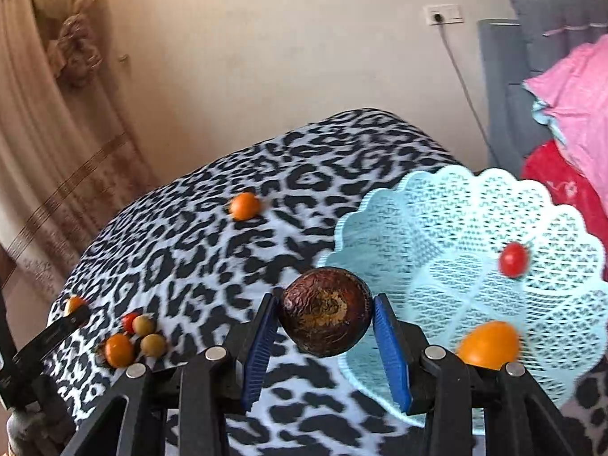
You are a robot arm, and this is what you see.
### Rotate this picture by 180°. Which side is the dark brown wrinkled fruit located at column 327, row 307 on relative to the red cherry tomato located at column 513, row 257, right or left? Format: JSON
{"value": "right"}

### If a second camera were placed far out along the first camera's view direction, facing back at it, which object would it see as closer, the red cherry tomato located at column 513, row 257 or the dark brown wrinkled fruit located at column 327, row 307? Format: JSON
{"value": "the red cherry tomato"}

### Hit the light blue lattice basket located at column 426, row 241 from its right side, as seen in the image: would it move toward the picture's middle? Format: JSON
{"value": "yes"}

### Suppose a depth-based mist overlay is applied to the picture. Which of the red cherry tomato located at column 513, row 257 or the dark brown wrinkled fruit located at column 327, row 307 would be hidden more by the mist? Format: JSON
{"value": "the red cherry tomato"}

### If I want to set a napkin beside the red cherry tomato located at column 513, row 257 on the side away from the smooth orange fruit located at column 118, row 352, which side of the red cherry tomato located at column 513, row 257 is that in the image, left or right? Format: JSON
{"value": "right"}

